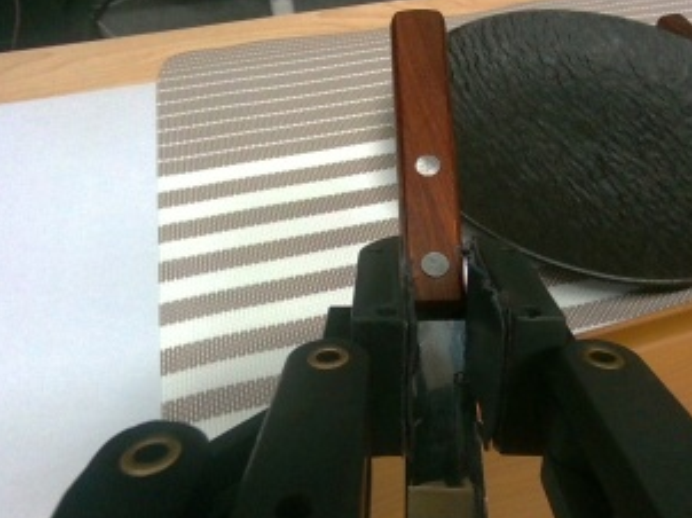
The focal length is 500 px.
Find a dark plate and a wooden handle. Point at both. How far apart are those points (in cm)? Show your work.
Dark plate: at (638, 136), depth ≈ 27.0 cm
Wooden handle: at (422, 150), depth ≈ 10.3 cm
Offset across the image ≈ 13.7 cm
Depth offset = 27.0 − 10.3 = 16.7 cm
Straight-line distance = √(offset across the image² + depth offset²) = √(13.7² + 16.7²) = 21.6 cm
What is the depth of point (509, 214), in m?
0.226
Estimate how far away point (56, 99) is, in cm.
29.6
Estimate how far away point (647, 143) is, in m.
0.267
